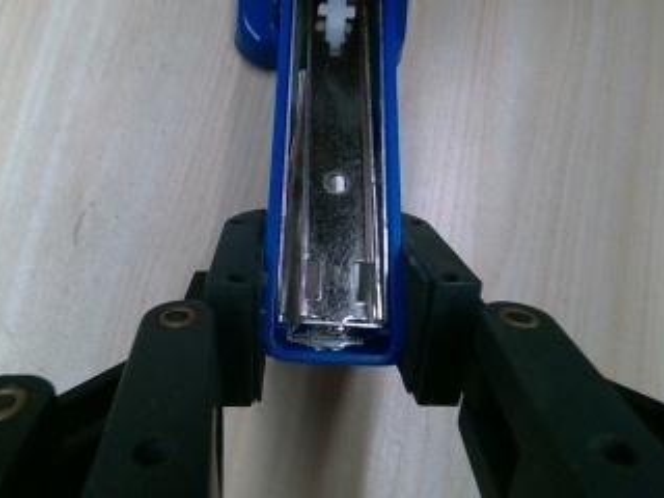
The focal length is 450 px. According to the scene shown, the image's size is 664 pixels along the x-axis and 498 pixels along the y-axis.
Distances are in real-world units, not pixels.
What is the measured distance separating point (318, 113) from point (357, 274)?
1.36 inches

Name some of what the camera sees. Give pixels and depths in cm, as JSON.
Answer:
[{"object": "stapler", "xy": [335, 208], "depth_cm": 8.8}]

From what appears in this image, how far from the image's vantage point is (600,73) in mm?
151

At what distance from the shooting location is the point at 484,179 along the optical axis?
13.7cm

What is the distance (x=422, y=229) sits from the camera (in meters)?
0.094

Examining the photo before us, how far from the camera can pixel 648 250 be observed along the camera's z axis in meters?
0.140

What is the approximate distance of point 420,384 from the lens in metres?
0.081

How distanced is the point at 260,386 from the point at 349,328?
0.064 feet

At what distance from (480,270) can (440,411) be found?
40 mm

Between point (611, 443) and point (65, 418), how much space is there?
0.068 meters

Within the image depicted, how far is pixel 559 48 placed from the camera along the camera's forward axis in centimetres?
15.0

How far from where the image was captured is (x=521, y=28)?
150 millimetres

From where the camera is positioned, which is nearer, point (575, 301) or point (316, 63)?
point (316, 63)

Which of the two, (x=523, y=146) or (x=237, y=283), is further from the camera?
(x=523, y=146)

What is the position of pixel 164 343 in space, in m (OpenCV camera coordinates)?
(-0.024, 0.014, 0.063)

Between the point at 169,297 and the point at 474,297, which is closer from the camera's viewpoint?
the point at 474,297

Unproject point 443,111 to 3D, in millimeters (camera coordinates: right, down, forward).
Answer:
(33, -42, 139)

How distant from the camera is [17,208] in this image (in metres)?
0.114
